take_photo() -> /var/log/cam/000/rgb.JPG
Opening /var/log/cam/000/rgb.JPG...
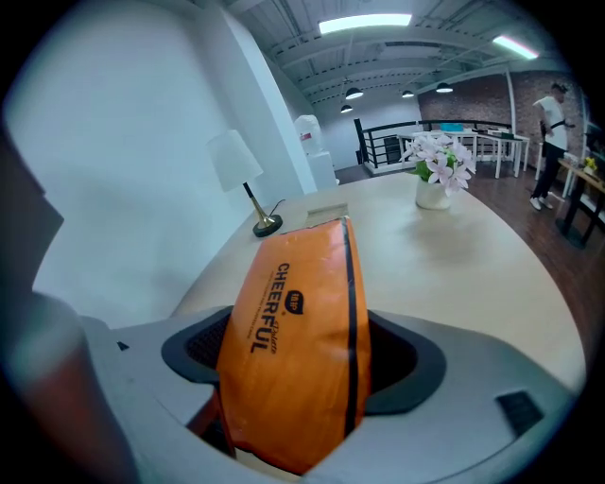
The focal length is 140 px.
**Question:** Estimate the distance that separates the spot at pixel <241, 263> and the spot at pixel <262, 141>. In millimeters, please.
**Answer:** Looks like 883 mm.

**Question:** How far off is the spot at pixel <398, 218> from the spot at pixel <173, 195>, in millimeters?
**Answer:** The distance is about 773 mm.

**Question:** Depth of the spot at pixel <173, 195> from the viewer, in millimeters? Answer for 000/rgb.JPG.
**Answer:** Roughly 426 mm from the viewpoint.

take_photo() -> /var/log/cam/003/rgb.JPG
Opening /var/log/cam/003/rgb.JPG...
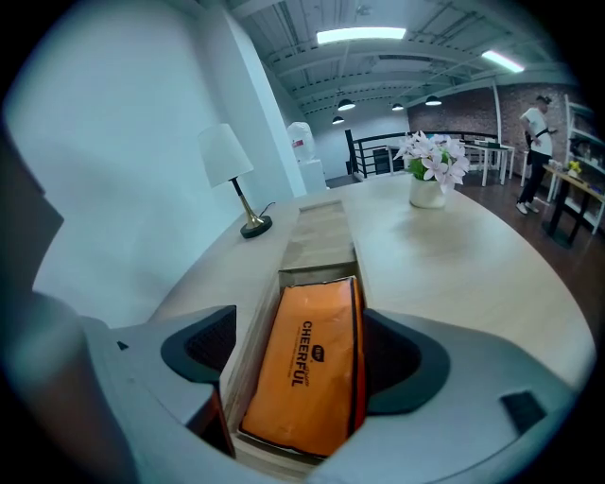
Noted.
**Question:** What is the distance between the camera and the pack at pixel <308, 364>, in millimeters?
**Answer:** Looks like 86 mm.

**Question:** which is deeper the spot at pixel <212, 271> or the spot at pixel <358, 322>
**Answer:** I'd go with the spot at pixel <212, 271>.

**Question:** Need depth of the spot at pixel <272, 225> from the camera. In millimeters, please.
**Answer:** About 533 mm from the camera.

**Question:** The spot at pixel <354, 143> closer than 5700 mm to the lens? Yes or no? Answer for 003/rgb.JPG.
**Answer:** yes

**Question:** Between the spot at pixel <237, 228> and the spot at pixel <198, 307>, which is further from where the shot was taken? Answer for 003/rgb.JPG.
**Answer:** It's the spot at pixel <237, 228>.

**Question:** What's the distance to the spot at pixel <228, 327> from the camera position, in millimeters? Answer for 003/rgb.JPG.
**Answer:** Estimated at 69 mm.

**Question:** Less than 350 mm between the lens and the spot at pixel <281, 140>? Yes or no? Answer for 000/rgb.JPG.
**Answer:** no

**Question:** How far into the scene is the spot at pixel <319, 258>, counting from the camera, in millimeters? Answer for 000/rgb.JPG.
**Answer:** 105 mm.

